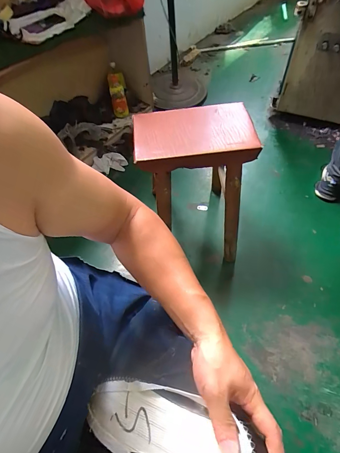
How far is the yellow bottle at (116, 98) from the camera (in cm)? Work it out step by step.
Edges: (114, 72), (121, 118)
Real size ≈ 26.0 cm
Size in the image = √((121 − 114)² + (118 − 72)²) = 47 px
Focal length ≈ 270 px
Distance = focal length × real size / size in the image = 270 × 26.0 / 47 = 149.4 cm
